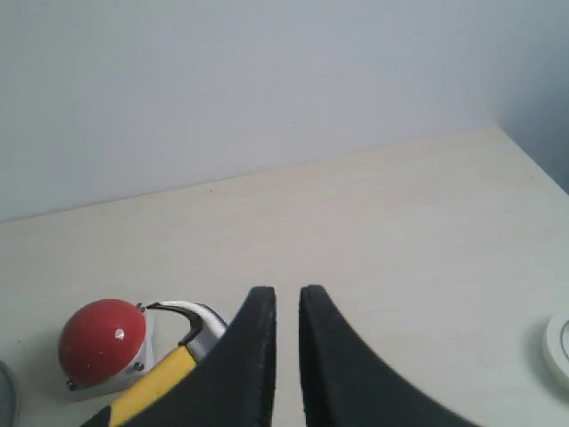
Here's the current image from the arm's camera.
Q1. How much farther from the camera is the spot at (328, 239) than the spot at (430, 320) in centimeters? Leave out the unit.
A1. 10.8

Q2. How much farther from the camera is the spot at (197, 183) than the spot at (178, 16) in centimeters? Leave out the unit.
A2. 18.2

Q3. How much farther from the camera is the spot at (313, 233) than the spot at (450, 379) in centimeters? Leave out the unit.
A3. 17.0

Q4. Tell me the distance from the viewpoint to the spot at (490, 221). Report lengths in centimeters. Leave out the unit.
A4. 58.1

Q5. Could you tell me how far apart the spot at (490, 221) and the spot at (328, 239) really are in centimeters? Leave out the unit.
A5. 21.3

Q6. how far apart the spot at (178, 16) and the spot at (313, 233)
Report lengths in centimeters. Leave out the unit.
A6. 32.3

